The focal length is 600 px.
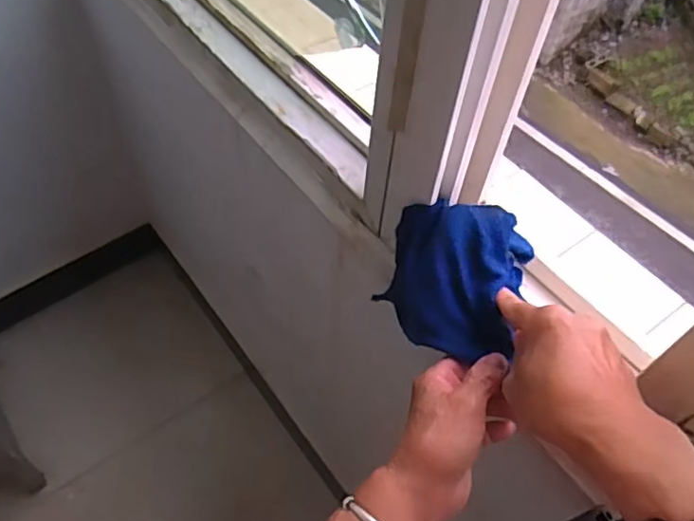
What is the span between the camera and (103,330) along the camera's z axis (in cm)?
134.5

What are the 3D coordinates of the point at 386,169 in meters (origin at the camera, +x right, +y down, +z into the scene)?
(0.033, -0.078, 0.510)

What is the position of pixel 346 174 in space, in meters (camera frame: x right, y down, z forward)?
(-0.001, -0.084, 0.583)

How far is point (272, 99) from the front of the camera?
0.640 metres

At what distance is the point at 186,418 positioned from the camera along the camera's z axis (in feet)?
4.242

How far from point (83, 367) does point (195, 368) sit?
240 mm

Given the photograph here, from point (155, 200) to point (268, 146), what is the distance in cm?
71.4

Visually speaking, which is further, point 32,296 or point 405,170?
point 32,296

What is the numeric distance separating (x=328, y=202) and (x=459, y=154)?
7.21 inches

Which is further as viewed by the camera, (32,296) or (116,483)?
(32,296)

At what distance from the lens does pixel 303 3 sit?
0.765 meters

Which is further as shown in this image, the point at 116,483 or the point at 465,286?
the point at 116,483

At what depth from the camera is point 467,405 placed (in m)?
0.385

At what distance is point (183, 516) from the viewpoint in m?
1.243

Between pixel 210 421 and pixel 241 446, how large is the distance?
8.7 centimetres

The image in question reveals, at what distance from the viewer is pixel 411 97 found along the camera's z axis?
16.99 inches

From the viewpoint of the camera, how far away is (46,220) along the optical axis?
1363 millimetres

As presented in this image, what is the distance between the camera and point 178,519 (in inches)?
48.77

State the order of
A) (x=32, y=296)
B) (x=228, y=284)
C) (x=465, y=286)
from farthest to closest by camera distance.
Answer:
(x=32, y=296), (x=228, y=284), (x=465, y=286)

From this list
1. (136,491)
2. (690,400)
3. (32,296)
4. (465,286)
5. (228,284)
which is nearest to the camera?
(690,400)

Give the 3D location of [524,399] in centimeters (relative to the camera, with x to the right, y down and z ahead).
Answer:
(10.5, 8.2, 36.0)

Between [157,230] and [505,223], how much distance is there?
3.565 feet

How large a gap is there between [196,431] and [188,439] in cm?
2.5
